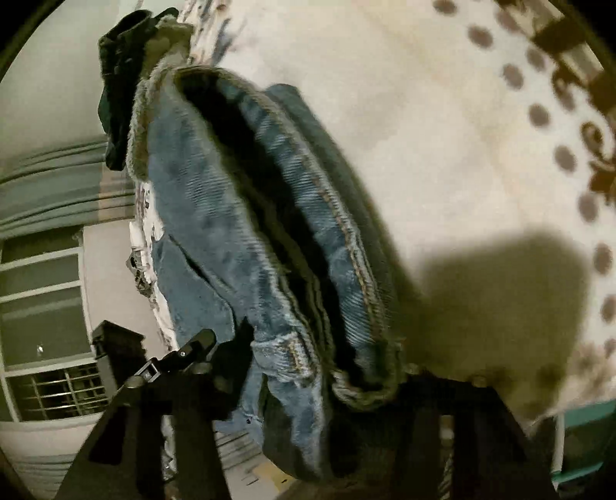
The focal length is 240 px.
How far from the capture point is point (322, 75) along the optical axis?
104 millimetres

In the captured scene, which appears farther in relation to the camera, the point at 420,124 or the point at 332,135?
the point at 332,135

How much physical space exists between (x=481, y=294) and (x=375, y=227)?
0.198 feet

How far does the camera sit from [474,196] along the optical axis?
0.076 metres

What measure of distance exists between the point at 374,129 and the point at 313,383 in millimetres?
114

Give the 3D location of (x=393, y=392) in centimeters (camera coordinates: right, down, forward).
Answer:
(3.3, 5.1, 7.5)

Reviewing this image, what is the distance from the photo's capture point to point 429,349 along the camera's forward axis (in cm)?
10.3

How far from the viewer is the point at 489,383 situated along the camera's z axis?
80 millimetres

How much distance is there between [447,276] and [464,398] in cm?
5.4

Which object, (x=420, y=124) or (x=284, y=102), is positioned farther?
(x=284, y=102)

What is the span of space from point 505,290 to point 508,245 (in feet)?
0.064

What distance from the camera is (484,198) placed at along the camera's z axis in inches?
2.87

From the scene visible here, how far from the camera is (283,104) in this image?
0.115 meters

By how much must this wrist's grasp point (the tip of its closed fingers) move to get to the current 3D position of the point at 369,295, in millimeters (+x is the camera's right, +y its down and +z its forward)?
(22, -23, -43)

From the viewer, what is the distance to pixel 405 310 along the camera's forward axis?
0.109 m

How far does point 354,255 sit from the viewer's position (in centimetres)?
8.7

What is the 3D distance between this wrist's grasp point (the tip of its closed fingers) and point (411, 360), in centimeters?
6.1

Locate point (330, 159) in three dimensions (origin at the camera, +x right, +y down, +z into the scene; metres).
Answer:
(0.011, -0.051, 0.111)

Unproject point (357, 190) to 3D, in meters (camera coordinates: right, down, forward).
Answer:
(0.024, -0.035, 0.112)

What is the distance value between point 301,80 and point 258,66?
5.6 centimetres

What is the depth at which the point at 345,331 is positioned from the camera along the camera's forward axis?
0.088 meters

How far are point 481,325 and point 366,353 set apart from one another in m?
0.057

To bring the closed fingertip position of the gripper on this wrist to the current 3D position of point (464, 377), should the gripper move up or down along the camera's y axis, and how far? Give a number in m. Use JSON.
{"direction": "down", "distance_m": 0.024}

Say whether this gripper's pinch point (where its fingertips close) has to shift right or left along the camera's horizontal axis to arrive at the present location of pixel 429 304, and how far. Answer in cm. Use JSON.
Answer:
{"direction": "right", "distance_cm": 5.6}
